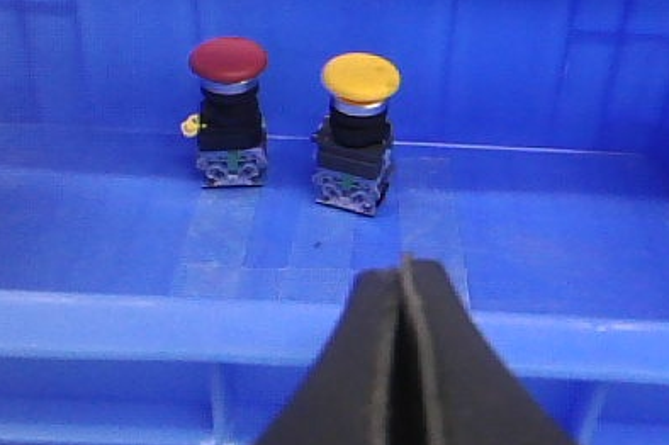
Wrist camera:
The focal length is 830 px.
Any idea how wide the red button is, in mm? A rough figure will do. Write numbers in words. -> Thirty-eight millimetres.
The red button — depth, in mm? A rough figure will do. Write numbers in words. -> Four hundred five millimetres.
